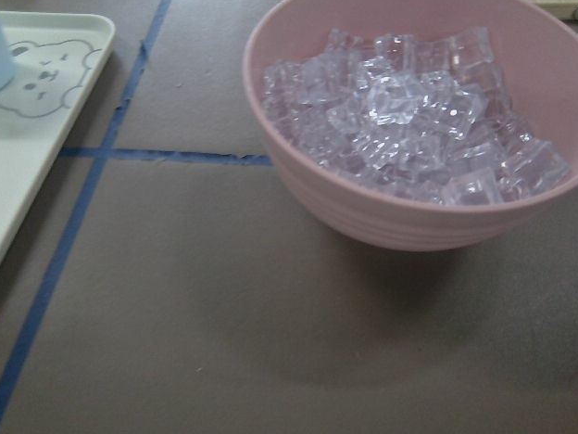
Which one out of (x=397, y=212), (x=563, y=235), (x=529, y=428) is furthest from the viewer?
(x=563, y=235)

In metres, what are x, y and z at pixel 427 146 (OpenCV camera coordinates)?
(0.082, -0.041, 0.255)

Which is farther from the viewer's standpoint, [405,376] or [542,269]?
[542,269]

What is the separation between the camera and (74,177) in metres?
0.315

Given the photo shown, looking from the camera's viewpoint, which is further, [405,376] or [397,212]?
[405,376]

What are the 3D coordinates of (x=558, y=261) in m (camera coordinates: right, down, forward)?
(0.176, 0.029, 0.280)

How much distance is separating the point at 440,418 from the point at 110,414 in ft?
0.567

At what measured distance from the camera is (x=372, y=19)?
1.006 feet

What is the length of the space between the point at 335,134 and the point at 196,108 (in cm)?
14.8

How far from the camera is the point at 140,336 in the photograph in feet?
0.817

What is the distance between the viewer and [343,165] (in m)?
0.253

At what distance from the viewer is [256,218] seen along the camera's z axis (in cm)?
29.7

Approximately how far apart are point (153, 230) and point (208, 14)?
25.9 cm

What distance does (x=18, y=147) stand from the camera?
1.074ft

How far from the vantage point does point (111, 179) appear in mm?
315

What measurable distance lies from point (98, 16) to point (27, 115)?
0.420 feet

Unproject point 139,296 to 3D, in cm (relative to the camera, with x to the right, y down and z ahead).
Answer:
(-9.1, 4.8, 26.3)

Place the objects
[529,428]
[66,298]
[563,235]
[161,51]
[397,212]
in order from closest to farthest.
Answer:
[397,212]
[529,428]
[66,298]
[563,235]
[161,51]

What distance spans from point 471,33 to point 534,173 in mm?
117

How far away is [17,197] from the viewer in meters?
0.301

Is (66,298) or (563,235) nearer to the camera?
(66,298)

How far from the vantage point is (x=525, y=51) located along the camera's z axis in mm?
282

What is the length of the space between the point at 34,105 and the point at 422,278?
1.085 ft
